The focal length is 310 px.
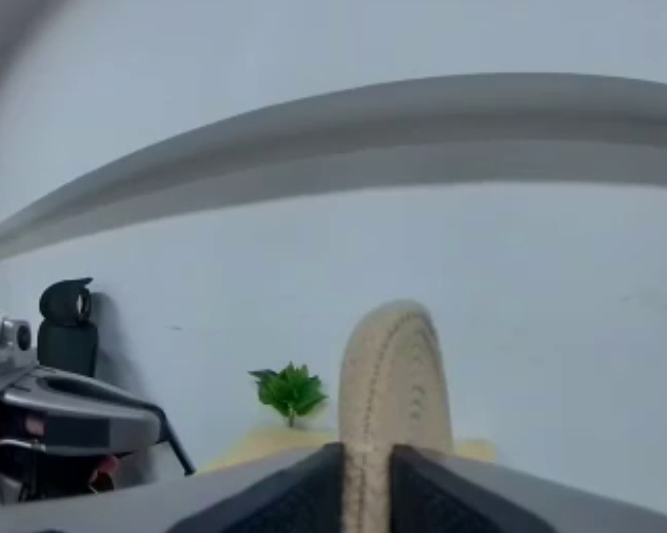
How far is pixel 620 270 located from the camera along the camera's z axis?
1.690 ft

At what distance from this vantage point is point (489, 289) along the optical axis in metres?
0.620

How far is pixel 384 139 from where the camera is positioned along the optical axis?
71.5 cm

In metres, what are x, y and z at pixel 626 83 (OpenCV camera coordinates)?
(0.537, -0.364, 0.404)

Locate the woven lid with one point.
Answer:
(384, 368)

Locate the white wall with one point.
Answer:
(570, 305)

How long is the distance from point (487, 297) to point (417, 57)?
510mm

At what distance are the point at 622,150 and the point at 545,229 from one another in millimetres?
273

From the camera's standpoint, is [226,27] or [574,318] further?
[226,27]

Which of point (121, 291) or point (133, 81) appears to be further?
point (121, 291)

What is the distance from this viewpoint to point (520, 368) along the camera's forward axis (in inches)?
23.11

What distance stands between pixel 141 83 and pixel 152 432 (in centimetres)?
103.4

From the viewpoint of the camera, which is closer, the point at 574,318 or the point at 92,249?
the point at 574,318

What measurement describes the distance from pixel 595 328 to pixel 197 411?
112.4 centimetres

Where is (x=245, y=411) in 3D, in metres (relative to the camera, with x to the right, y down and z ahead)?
(-0.261, 0.414, 0.841)

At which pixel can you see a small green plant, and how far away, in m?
[291,388], 0.732 m

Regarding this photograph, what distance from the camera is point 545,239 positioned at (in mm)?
580

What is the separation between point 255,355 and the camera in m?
0.828

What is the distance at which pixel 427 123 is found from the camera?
2.225 feet

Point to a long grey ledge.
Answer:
[487, 119]

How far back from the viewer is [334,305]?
0.748 m
